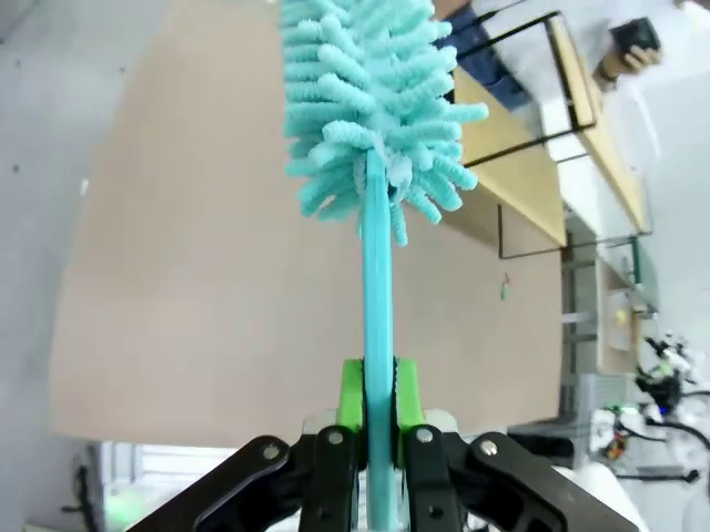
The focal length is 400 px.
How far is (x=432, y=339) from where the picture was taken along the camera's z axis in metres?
0.691

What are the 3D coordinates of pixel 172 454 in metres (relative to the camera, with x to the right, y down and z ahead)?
(-0.273, 0.271, 0.510)

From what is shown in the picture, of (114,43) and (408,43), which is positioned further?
(114,43)

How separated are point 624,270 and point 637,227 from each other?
2060 millimetres

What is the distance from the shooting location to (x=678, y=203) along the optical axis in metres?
2.750

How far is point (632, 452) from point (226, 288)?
3.086 metres

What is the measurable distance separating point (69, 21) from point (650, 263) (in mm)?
3318

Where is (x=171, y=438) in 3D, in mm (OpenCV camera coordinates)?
(-205, 184, 387)

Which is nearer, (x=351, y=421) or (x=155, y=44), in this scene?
(x=351, y=421)

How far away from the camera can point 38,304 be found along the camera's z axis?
853 millimetres

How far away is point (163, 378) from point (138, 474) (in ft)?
0.706

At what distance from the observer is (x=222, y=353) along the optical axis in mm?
445

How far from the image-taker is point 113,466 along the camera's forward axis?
44.6 centimetres

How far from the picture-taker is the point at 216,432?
1.390 feet

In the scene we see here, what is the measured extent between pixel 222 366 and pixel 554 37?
23.46 inches

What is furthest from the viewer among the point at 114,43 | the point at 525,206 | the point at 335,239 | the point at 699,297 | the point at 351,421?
the point at 699,297

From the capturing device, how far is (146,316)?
392mm

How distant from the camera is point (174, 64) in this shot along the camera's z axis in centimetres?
43.6

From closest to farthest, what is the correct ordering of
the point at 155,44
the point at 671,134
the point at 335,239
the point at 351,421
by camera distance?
the point at 351,421 < the point at 155,44 < the point at 335,239 < the point at 671,134

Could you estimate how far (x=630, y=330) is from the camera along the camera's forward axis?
202.6 centimetres

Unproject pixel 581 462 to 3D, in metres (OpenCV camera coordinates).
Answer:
(1.161, 0.985, 1.686)

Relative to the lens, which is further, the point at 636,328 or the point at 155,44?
the point at 636,328

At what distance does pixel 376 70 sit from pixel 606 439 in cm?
225.0
